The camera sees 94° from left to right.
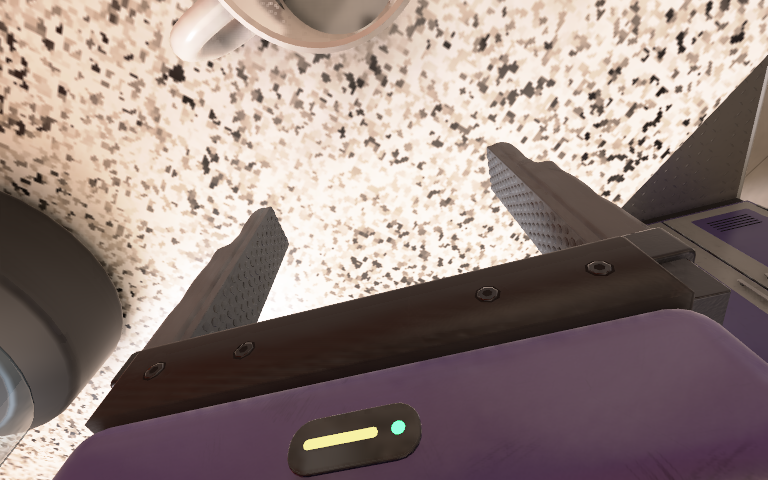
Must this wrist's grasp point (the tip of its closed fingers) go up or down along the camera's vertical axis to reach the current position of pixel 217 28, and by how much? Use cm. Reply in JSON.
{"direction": "up", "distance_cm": 5.8}

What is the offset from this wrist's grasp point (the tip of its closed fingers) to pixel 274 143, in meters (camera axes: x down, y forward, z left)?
(-0.042, 0.051, 0.071)

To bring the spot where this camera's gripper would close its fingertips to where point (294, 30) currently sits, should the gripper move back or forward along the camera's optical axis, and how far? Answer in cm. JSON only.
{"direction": "back", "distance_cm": 3.2}

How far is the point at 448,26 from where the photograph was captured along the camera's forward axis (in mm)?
206

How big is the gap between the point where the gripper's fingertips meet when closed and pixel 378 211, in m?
0.08

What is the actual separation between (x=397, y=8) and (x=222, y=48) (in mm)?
98

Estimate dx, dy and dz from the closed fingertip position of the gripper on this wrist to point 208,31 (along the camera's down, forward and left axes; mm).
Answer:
(-56, -51, 64)

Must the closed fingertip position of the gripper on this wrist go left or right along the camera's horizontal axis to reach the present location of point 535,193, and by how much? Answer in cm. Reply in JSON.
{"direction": "right", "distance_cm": 5.2}

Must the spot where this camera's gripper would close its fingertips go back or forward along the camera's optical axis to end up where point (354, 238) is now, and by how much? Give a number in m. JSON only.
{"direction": "forward", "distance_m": 0.088}

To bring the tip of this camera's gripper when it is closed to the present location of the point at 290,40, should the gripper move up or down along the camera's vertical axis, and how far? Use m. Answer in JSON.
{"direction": "up", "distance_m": 0.047}

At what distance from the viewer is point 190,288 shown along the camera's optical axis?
5.05 inches

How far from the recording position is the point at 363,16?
0.20 meters

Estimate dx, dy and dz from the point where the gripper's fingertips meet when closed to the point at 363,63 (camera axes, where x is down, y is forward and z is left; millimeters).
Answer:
(-84, 29, 11)

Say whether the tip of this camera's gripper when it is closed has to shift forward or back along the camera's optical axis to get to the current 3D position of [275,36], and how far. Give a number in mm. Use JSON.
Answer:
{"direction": "back", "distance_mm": 62}

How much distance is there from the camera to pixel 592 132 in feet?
0.78

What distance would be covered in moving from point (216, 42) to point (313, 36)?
48mm

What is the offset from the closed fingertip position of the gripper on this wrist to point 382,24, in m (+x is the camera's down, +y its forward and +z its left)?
(-0.052, -0.063, -0.001)

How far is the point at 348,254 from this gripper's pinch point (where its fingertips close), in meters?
0.10

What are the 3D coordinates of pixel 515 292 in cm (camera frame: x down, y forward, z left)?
(1.0, 6.7, -2.4)

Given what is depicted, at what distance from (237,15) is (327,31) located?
9.2cm
